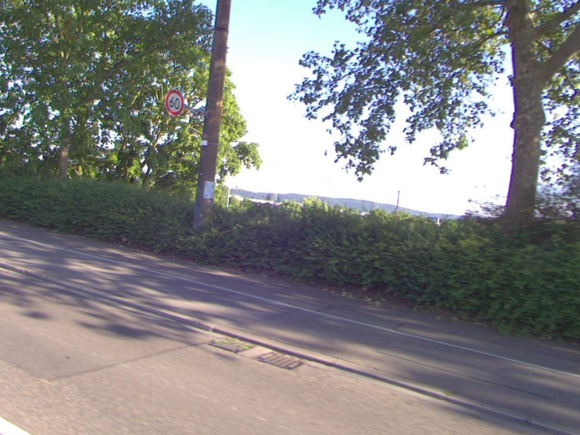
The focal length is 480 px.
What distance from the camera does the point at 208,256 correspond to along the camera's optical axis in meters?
11.3

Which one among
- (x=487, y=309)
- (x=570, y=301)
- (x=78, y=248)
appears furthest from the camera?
(x=78, y=248)

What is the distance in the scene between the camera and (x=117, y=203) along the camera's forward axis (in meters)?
13.3

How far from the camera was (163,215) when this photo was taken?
40.9 feet

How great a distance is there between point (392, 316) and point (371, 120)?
4.80 m

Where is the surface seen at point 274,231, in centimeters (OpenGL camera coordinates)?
(-38, -31, -1088)

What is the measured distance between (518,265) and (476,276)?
695 mm

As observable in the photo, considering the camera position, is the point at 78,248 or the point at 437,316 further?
the point at 78,248

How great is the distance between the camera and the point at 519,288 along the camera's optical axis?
818 centimetres

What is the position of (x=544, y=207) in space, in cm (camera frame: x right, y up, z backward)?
(460, 17, -888)

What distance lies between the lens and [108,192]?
14.1 m

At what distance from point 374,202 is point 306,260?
1888mm

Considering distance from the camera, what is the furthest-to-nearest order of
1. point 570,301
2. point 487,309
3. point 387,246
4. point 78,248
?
point 78,248 > point 387,246 > point 487,309 > point 570,301

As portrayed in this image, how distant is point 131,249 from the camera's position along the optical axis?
41.2 ft

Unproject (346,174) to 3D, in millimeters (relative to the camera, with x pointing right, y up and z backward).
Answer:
(1417, 1064, -12174)

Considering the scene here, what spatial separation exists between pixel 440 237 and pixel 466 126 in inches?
215

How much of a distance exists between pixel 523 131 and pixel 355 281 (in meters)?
4.43

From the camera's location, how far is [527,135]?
972 cm

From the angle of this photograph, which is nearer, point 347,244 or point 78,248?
point 347,244

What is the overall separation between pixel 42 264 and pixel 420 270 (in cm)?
706

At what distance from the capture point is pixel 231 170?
82.1 ft

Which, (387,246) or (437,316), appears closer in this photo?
(437,316)

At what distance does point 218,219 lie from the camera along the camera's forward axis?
40.1 ft
